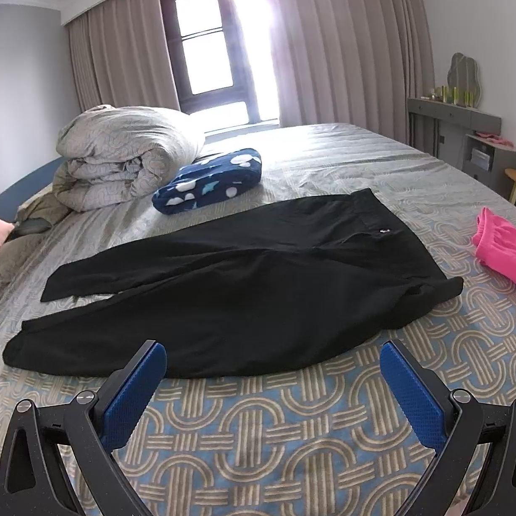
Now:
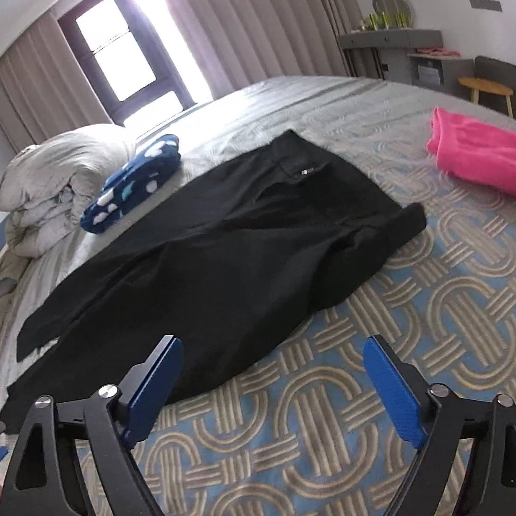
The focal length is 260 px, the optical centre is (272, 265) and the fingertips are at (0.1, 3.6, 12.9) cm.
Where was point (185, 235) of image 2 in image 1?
[278, 249]
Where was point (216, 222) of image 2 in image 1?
[307, 248]
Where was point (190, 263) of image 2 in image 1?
[282, 273]
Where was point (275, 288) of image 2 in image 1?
[360, 308]
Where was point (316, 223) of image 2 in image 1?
[387, 272]
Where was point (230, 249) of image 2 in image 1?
[323, 272]
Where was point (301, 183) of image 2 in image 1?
[380, 240]
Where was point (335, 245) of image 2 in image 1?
[408, 290]
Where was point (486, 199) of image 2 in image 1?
[502, 285]
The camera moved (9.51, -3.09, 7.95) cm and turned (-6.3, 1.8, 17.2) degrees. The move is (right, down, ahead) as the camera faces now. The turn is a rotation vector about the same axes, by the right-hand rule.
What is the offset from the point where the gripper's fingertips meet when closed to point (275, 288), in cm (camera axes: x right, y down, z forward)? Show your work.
In image 1: (360, 308)
Lens distortion: too large to triangulate
Depth by eye ~ 20.4 cm
Right of the camera = (x - centre x) * depth / focal length = (275 - 272) * 20.4 / 260 = 0.2 cm
Down from the camera = (y - centre y) * depth / focal length = (288 - 265) * 20.4 / 260 = 1.8 cm
From the fingertips = (right, down, depth) - fingertips = (0.2, 1.8, 20.4) - (0.1, 3.6, 12.9) = (0.1, -1.8, 7.5) cm
Would the fingertips close on that exact spot? no
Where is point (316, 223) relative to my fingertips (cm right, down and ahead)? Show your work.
In image 1: (387, 272)
Lens distortion: too large to triangulate
Depth by eye ~ 25.1 cm
Right of the camera ~ 4.4 cm
Down from the camera ~ -4.1 cm
From the fingertips = (right, down, depth) - fingertips = (4.4, -4.1, 25.1) - (0.1, 3.6, 12.9) = (4.3, -7.7, 12.2) cm
Would the fingertips close on that exact spot? no
